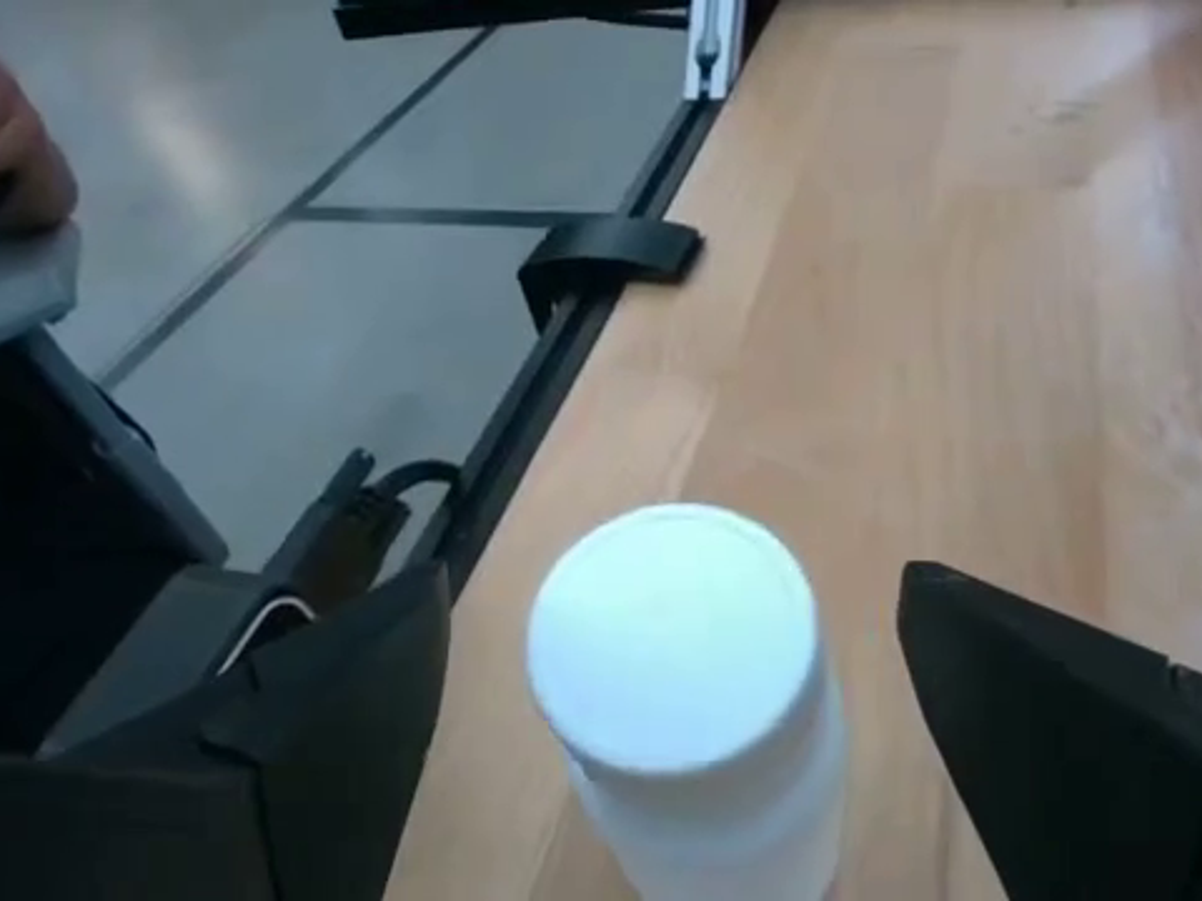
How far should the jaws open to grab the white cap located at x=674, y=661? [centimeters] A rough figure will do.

3 centimeters

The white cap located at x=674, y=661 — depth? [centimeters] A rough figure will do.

9 centimeters

